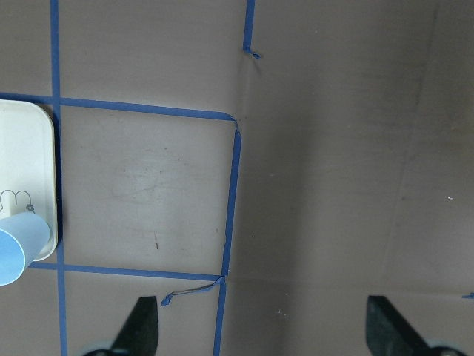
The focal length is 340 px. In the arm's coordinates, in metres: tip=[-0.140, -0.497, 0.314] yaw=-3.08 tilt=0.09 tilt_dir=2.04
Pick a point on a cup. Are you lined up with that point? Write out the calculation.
Cup: pixel (24, 231)
Spot straight below the gripper: (240, 175)
Offset right in the image ≈ -0.272 m
Offset up in the image ≈ -0.052 m
Image right, in the arm's axes = (cos(yaw), sin(yaw)) = (cos(-3.08), sin(-3.08)) = (-0.998, -0.062)
Image up, in the arm's axes = (-sin(yaw), cos(yaw)) = (0.062, -0.998)
Move = offset right × image right + offset up × image up = -0.272 × (-0.998, -0.062) + (-0.052) × (0.062, -0.998) = (0.268, 0.069) m
Target = tip + move = (-0.140, -0.497) + (0.268, 0.069) = (0.128, -0.428) m
Distance to move = √(0.268² + 0.069²) = 0.277 m
Lined up (within 0.02 m)? 0.277 ≥ 0.02, so no
